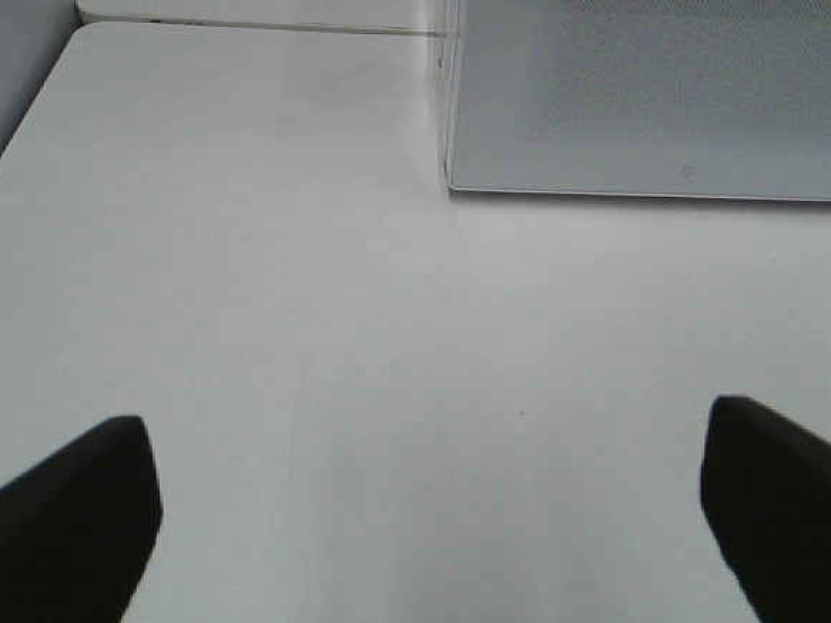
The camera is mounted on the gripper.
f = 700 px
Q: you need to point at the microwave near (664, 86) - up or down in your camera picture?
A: Up.
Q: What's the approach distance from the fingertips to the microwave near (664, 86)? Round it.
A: 39cm.
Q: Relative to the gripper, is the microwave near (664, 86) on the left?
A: Nope.
